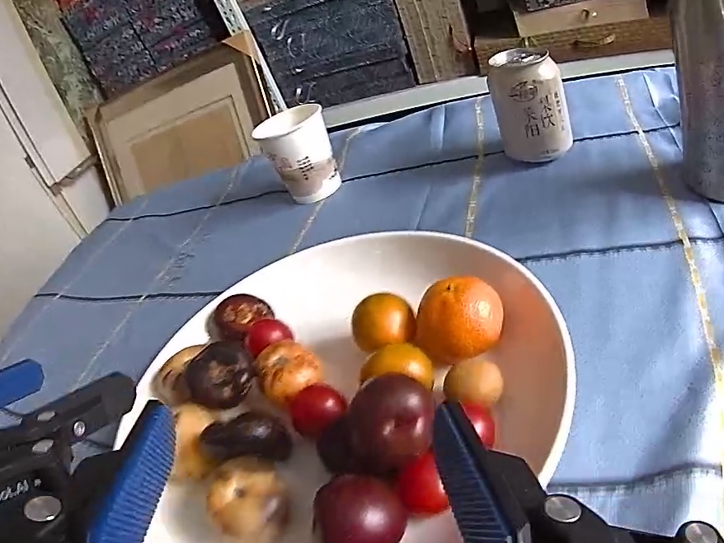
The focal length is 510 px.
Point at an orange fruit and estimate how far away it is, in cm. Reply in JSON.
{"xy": [460, 315], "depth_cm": 24.4}
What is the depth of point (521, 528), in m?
0.073
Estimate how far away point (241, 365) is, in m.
0.275
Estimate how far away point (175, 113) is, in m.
1.394
